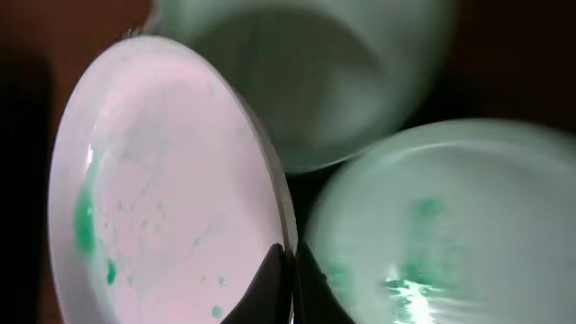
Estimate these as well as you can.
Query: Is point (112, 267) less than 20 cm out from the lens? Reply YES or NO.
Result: YES
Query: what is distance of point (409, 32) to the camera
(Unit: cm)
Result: 19.5 cm
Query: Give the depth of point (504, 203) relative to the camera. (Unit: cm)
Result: 17.1 cm
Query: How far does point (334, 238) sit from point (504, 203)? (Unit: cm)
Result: 10.5 cm
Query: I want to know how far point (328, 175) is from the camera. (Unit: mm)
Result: 204 mm
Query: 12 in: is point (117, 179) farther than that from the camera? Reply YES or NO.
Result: NO
